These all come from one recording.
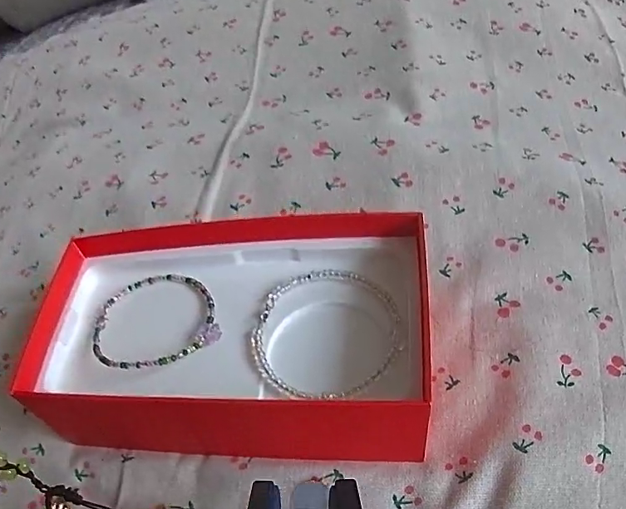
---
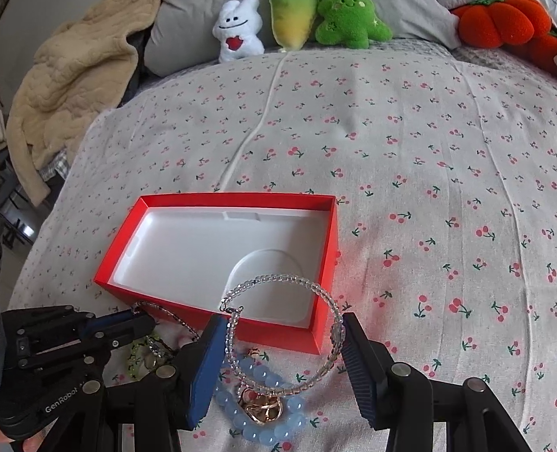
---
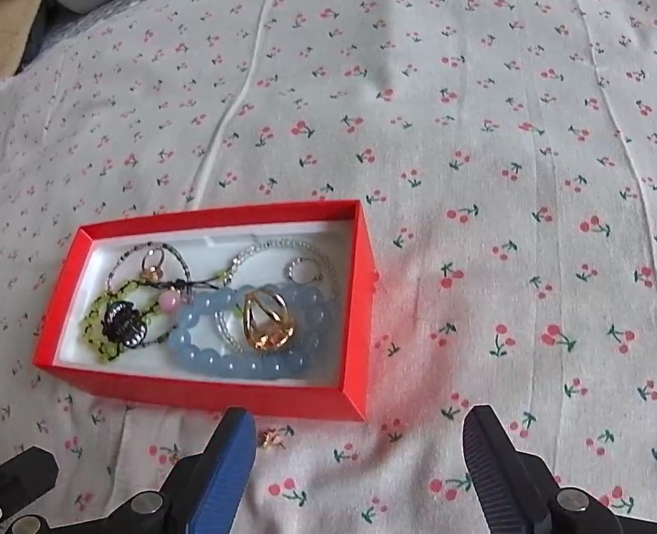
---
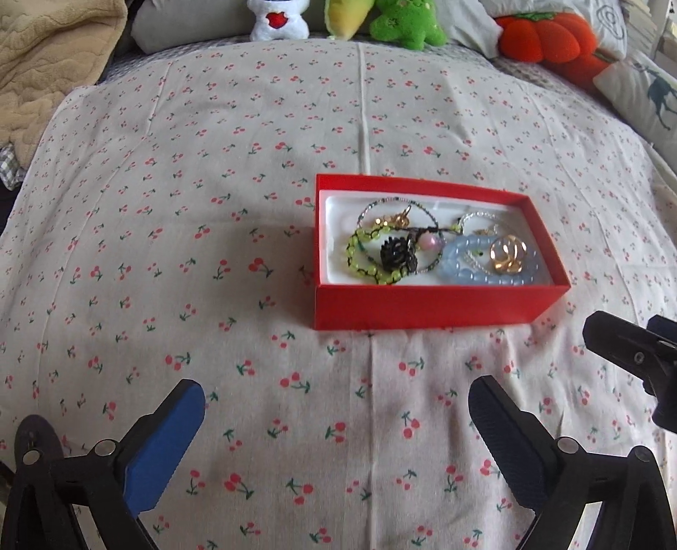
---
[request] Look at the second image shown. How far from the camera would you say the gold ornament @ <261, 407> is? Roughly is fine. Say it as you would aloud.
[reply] Six inches.
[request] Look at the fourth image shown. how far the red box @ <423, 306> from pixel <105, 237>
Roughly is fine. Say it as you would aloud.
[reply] Twelve inches.
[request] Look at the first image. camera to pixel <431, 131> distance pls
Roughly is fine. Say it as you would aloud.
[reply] Thirteen inches.
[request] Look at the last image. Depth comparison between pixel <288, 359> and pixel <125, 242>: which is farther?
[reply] Pixel <125, 242>.
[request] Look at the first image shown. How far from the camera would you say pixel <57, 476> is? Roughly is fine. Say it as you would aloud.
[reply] Nine inches.
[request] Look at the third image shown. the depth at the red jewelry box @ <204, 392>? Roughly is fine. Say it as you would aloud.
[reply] Eight inches.
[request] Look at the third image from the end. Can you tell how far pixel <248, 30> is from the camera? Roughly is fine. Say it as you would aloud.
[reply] Twenty inches.
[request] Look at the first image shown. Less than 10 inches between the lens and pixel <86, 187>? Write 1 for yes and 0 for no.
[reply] 0
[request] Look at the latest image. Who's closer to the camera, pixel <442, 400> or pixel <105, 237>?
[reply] Pixel <442, 400>.
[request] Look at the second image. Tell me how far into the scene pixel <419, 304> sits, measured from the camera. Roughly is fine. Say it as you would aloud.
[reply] Six inches.
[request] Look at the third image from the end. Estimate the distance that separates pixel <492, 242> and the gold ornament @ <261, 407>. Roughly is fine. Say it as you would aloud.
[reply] Nine inches.
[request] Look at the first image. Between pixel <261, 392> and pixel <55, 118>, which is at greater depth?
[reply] Pixel <55, 118>.
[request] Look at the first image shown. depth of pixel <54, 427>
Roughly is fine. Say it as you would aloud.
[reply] Nine inches.
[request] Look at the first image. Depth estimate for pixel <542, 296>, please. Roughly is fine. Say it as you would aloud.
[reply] Ten inches.
